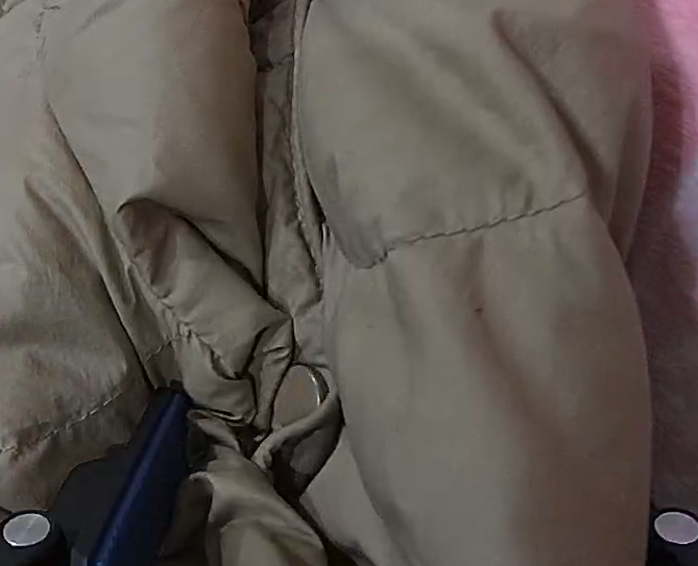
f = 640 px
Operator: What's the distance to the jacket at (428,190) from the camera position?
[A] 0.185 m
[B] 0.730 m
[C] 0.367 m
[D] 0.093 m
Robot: [D] 0.093 m
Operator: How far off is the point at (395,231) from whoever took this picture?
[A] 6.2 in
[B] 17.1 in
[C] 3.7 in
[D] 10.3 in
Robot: [C] 3.7 in
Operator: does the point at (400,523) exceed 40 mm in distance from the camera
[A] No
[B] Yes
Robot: [B] Yes
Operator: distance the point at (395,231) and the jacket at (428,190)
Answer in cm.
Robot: 0.8 cm.
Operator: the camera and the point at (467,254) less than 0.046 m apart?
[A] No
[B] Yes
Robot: [A] No
